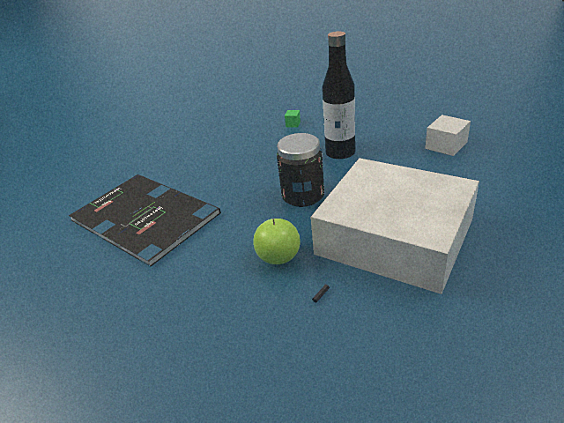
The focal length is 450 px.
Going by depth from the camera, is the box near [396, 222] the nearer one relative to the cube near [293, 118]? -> Yes.
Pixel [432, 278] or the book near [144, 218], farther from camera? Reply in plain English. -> I think the book near [144, 218].
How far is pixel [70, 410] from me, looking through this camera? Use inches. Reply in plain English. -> Maybe 20.3 in.
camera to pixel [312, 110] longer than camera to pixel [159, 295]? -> Yes.
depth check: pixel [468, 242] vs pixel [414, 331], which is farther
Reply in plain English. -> Pixel [468, 242] is the more distant one.
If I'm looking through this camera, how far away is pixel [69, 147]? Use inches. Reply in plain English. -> 42.0 in.
